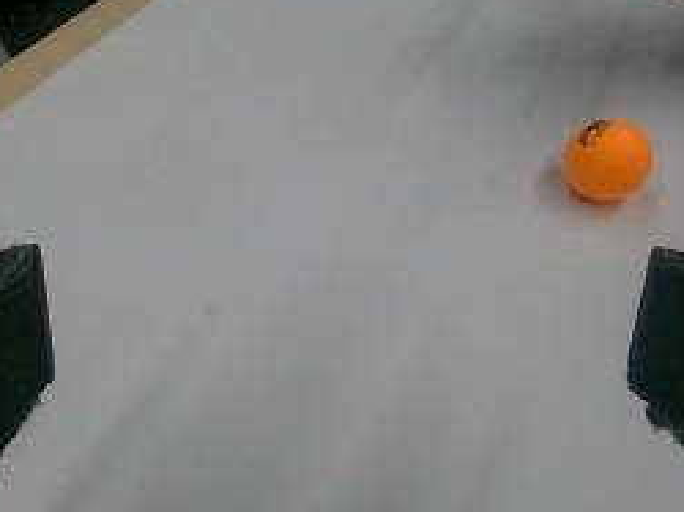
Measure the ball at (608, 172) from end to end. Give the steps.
Actual size ≈ 4.1 cm
Edges: (608, 119), (608, 203)
Size in the image = 203 - 119 = 84 px
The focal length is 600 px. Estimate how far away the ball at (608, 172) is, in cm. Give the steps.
Distance = focal length × actual size / size in the image = 600 × 4.1 / 84 = 29.3 cm
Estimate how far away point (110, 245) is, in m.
0.33
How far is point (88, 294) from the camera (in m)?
0.30
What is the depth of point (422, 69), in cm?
41.1
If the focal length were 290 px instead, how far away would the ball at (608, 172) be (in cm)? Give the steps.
Distance = focal length × actual size / size in the image = 290 × 4.1 / 84 = 14.2 cm
